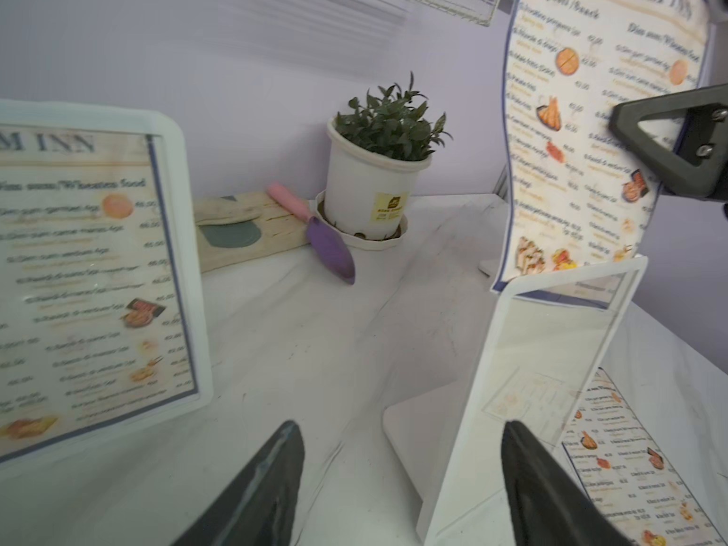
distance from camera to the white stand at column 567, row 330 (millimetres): 232
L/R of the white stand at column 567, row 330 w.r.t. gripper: right
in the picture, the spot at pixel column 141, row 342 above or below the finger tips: above
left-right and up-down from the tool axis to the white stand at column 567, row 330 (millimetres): right by 117; down by 60
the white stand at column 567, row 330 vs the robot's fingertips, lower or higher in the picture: higher
